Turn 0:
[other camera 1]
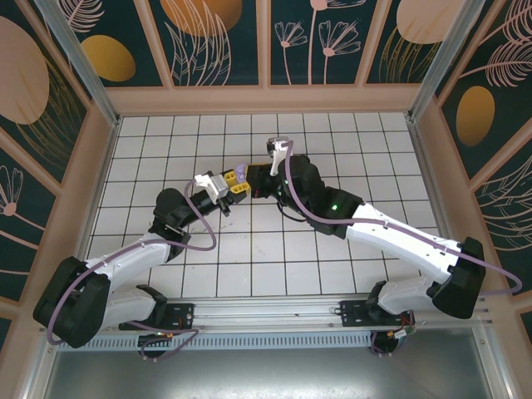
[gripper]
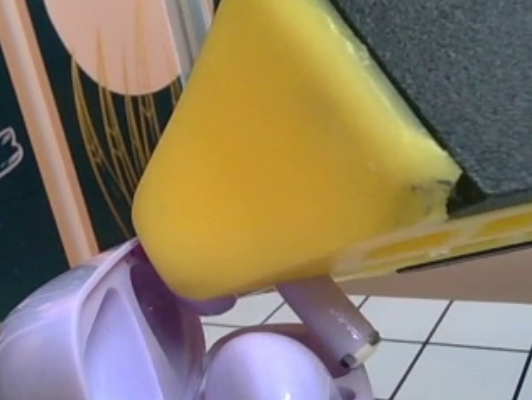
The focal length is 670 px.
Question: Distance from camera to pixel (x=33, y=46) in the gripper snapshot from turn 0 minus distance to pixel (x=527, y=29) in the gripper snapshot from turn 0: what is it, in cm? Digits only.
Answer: 62.0

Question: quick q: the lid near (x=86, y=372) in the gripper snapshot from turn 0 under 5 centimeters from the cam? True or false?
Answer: false

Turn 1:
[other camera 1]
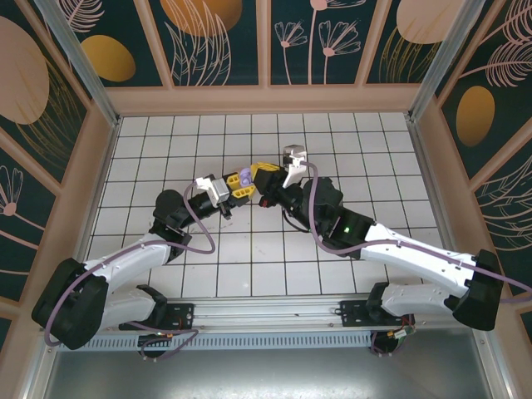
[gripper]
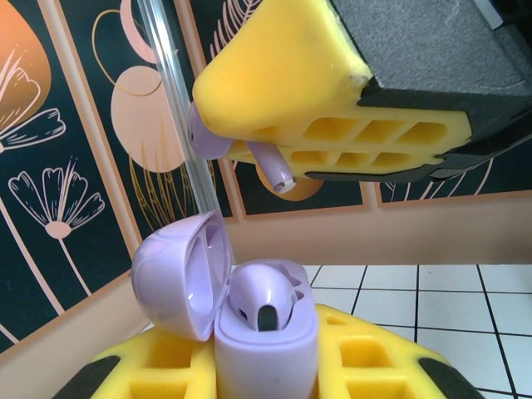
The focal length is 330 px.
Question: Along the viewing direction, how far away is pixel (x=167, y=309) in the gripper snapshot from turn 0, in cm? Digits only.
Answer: 8.5

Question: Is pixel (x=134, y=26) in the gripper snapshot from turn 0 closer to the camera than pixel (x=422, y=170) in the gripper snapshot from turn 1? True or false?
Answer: false

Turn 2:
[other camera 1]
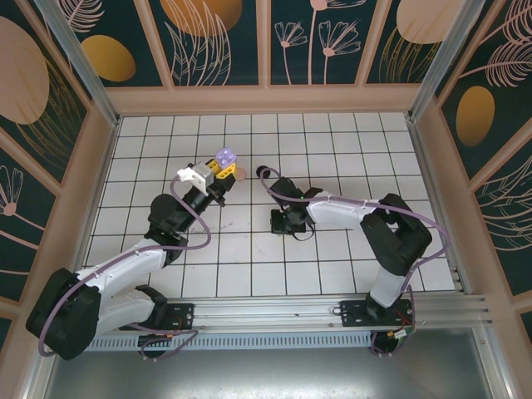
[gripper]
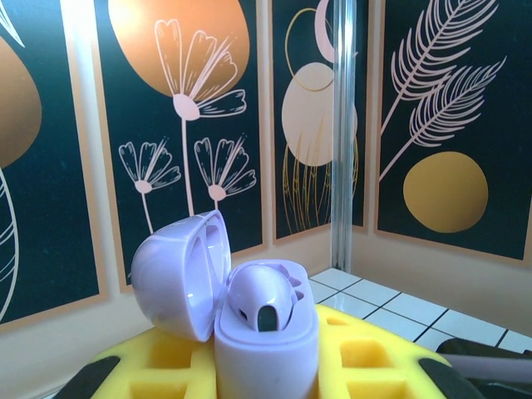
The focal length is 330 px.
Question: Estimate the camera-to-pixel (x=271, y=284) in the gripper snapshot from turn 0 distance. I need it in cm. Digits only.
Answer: 7.8

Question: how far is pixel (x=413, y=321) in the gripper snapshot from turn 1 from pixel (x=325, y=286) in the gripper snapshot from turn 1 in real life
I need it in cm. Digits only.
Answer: 18.6

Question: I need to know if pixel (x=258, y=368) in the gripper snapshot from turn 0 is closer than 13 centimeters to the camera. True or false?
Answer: true

